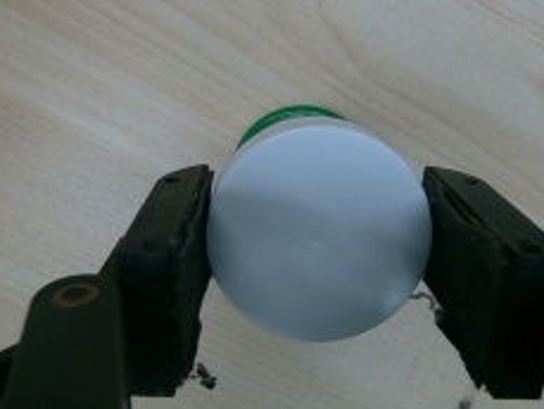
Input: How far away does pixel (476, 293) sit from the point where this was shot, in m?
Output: 0.076 metres
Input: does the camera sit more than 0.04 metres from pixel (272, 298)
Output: Yep
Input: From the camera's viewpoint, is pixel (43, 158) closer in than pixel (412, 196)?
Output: Nope
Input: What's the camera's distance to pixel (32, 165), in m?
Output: 0.143 metres
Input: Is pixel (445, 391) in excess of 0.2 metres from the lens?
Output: Nope
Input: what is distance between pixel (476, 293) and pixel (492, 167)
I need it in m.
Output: 0.078 metres
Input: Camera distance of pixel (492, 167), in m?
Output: 0.144 metres
